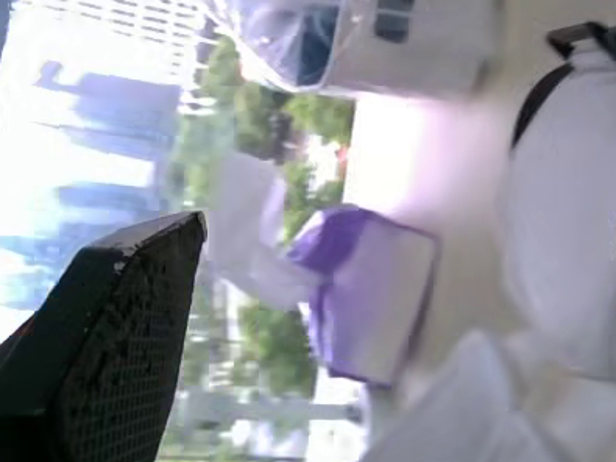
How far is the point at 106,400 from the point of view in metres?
0.07

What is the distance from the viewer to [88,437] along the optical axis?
2.55 inches

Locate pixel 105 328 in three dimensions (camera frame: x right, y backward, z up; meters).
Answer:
(-0.021, -0.067, -0.010)

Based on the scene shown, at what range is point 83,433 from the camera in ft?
0.21

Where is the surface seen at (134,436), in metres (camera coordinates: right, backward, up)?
(-0.020, -0.076, -0.024)

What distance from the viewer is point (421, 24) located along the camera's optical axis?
328 mm

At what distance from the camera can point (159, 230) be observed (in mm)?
86

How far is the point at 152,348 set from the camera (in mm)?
80

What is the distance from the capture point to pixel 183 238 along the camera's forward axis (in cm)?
9.4

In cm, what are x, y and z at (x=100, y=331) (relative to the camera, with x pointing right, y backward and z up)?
(-2.1, -6.6, -1.0)

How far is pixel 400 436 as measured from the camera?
0.980 ft

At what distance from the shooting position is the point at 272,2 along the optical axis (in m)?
0.38
